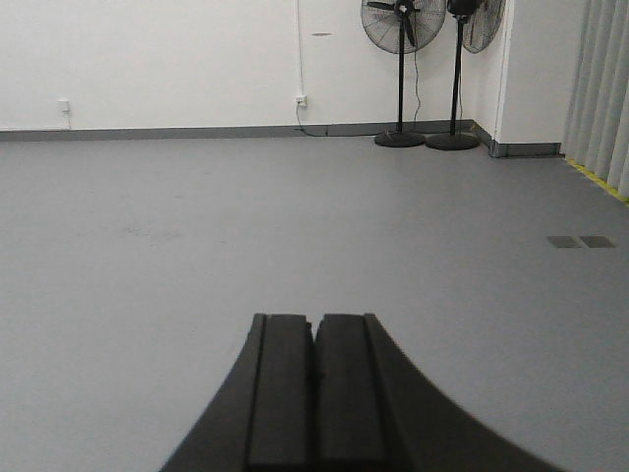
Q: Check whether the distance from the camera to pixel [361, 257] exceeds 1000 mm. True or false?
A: true
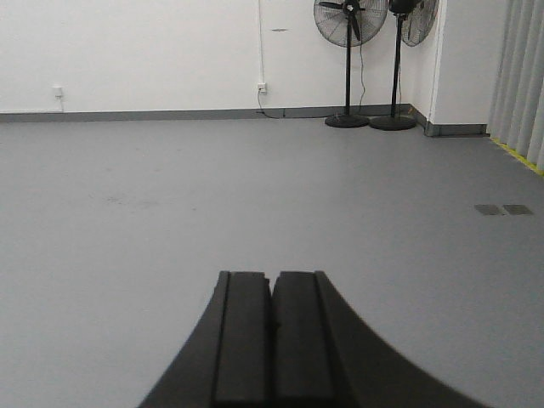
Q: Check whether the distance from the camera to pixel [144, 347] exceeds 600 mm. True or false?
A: true
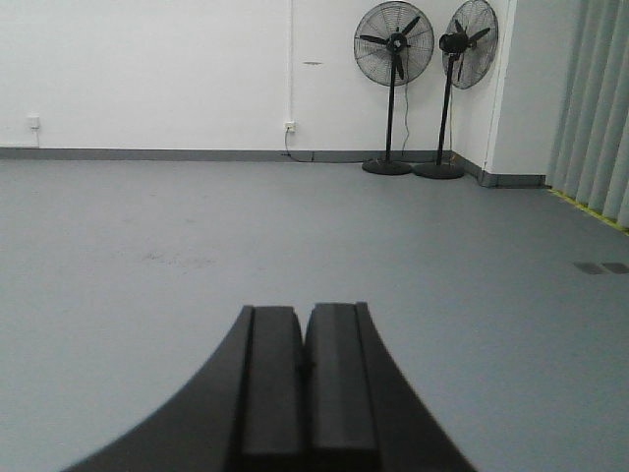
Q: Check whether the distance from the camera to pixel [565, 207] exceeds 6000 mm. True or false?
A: false
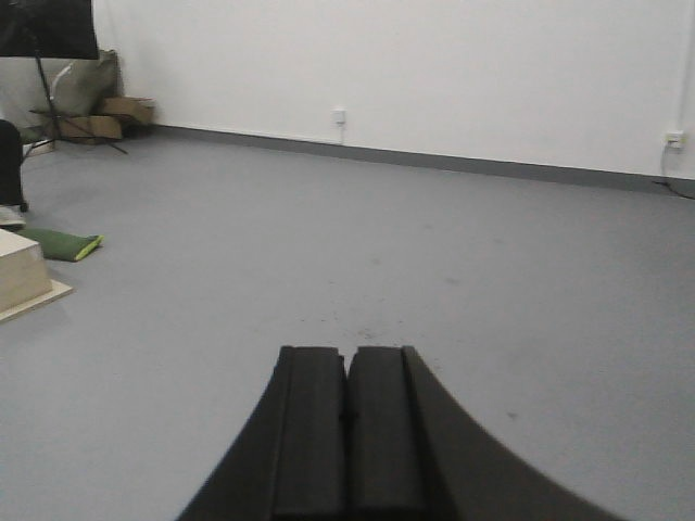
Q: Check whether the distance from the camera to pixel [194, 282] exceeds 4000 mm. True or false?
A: false
